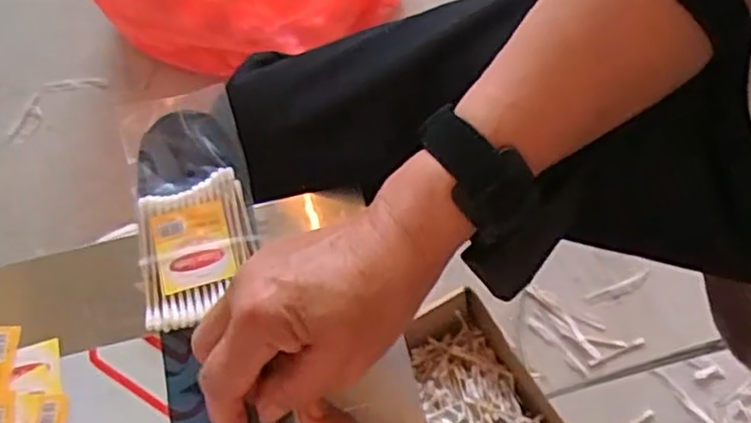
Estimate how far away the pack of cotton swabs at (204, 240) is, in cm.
37.9
